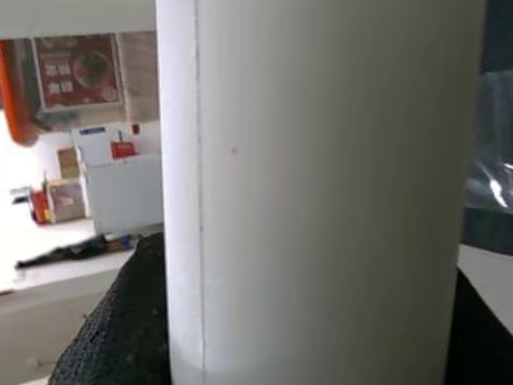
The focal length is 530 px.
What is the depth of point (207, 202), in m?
0.057
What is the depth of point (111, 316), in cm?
6.6
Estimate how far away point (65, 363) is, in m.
0.063
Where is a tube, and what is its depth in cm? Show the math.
Location: (324, 185)
Endpoints: (164, 197), (461, 197)
Span in the image = 461 - 164 = 297 px
Physical span ≈ 3.3 cm
Distance = focal length · physical span / span in the image = 530 · 3.3 / 297 = 5.9 cm
